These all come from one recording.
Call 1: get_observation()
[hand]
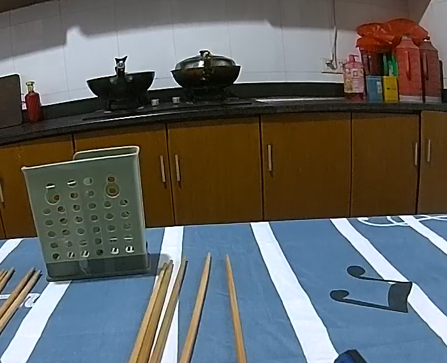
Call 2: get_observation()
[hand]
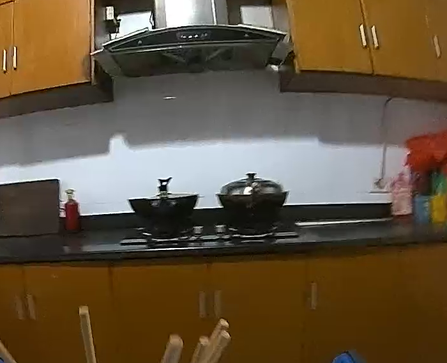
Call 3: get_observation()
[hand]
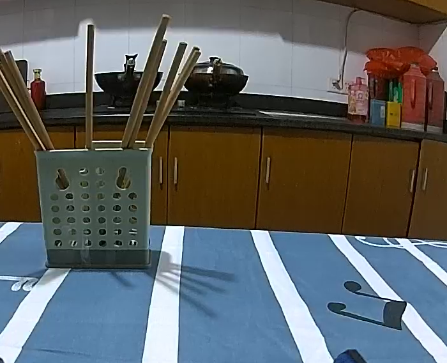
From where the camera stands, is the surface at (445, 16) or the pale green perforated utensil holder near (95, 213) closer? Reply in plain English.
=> The pale green perforated utensil holder near (95, 213), it seems.
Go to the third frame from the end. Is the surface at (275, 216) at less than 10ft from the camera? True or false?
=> true
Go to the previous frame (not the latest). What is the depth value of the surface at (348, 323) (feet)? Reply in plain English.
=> That's 4.9ft.
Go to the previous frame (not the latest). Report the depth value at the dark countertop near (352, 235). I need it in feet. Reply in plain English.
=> Somewhere near 5.2ft.
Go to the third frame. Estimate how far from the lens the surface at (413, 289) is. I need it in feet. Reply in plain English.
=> I'd say 1.5ft.
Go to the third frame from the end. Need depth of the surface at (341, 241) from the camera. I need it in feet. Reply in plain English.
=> It's about 1.8ft away.
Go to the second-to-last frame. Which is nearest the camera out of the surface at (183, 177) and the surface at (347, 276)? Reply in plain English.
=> The surface at (347, 276) is closer to the camera.
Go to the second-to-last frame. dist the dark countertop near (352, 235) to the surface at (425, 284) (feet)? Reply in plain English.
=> It comes to 1.3ft.
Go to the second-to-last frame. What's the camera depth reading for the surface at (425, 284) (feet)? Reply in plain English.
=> Close to 4.9ft.
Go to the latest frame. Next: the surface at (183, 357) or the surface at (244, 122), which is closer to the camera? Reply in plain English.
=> Looks like the surface at (183, 357).
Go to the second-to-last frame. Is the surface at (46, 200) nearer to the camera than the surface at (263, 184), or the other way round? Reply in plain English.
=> The closer one is the surface at (263, 184).
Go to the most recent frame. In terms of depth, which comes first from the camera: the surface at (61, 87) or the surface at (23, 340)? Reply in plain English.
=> Going with the surface at (23, 340).
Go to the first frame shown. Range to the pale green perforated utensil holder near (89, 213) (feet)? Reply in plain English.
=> The pale green perforated utensil holder near (89, 213) sits about 1.4ft away.
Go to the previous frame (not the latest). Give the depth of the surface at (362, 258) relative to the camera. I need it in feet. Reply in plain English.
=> Roughly 4.9ft from the viewpoint.
